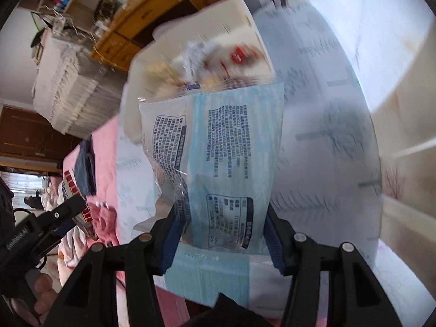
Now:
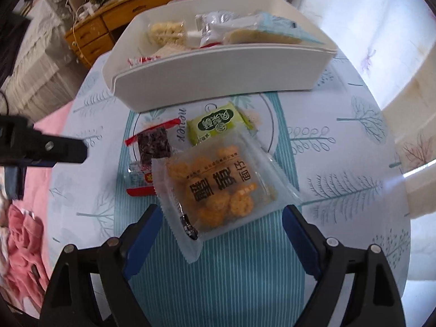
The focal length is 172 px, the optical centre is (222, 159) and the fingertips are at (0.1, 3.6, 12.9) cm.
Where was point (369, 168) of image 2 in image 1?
[327, 187]
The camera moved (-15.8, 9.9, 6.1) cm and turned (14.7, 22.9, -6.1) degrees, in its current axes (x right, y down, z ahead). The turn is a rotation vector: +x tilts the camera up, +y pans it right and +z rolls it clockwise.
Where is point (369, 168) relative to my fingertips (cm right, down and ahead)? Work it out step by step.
Same point in image 1: (327, 187)
Lens distortion: too large to triangulate
Depth by eye ≈ 17.6 cm
Right of the camera ≈ 20.8 cm
Down from the camera ≈ 1.3 cm
Offset = (right, down, depth) − fingertips = (20.8, 1.3, 17.6) − (0.1, 3.6, 12.9) = (20.7, -2.3, 4.7) cm
Between the fingers? no
